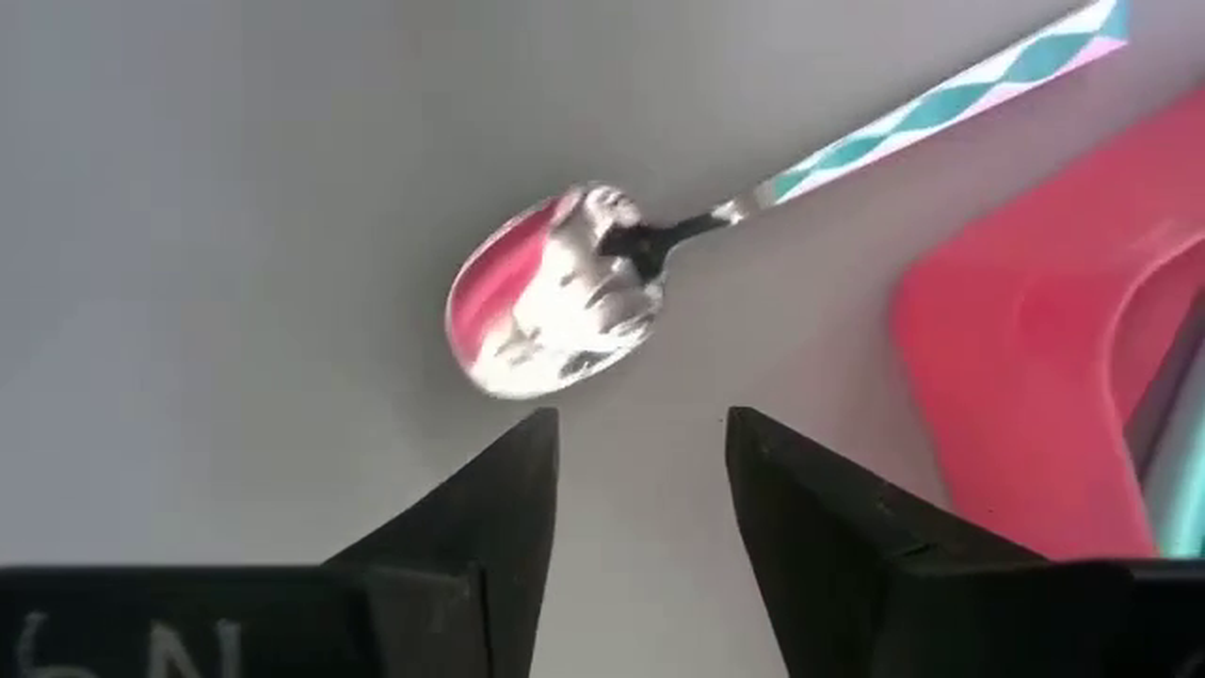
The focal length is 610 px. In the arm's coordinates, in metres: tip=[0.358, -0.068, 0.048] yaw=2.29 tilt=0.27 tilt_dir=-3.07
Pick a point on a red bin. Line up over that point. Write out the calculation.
Red bin: at (1036, 377)
Spot straight below the gripper: (606, 374)
Gap right in the image: about 0.088 m
Gap up in the image: about 0.005 m
Image right, in the arm's axes = (cos(yaw), sin(yaw)) = (cos(2.29), sin(2.29)) = (-0.659, 0.752)
Image up, in the arm's axes = (-sin(yaw), cos(yaw)) = (-0.752, -0.659)
Move = gap right * image right + gap up * image up = 0.088 * (-0.659, 0.752) + 0.005 * (-0.752, -0.659) = (-0.062, 0.063) m
Target = tip + move = (0.358, -0.068) + (-0.062, 0.063) = (0.296, -0.005) m
Distance to move = sqrt((-0.062)^2 + 0.063^2) = 0.088 m
Already lined up (within 0.02 m)? 0.088 >= 0.02, so no
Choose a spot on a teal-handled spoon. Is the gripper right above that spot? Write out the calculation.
Teal-handled spoon: at (563, 309)
Spot straight below the gripper: (606, 374)
Gap right in the image: about -0.013 m
Gap up in the image: about 0.019 m
Image right, in the arm's axes = (cos(yaw), sin(yaw)) = (cos(2.29), sin(2.29)) = (-0.659, 0.752)
Image up, in the arm's axes = (-sin(yaw), cos(yaw)) = (-0.752, -0.659)
Move = gap right * image right + gap up * image up = -0.013 * (-0.659, 0.752) + 0.019 * (-0.752, -0.659) = (-0.006, -0.022) m
Target = tip + move = (0.358, -0.068) + (-0.006, -0.022) = (0.352, -0.090) m
Distance to move = sqrt((-0.006)^2 + (-0.022)^2) = 0.023 m
Lined up (within 0.02 m)? 0.023 >= 0.02, so no
